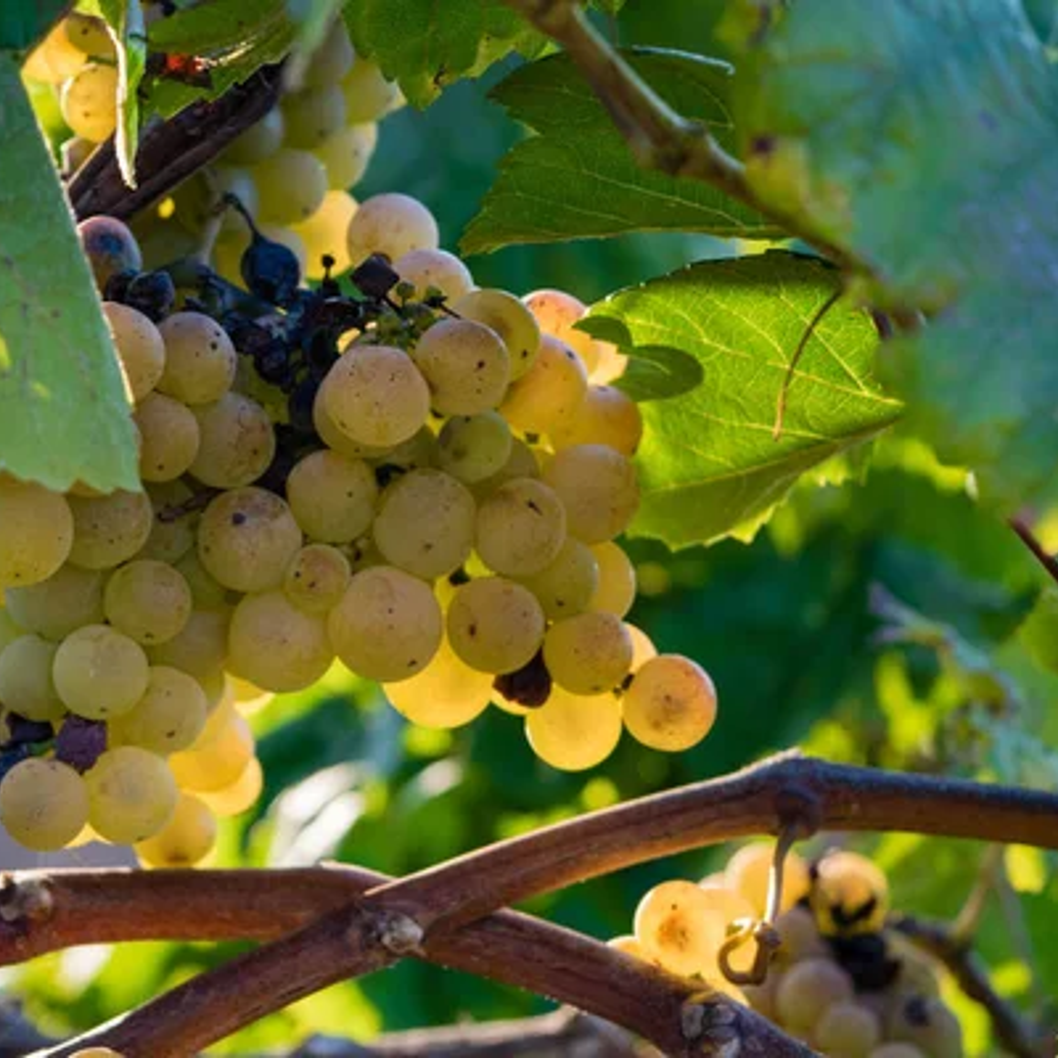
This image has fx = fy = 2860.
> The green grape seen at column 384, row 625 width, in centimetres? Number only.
1.5
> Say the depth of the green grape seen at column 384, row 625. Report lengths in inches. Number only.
15.4
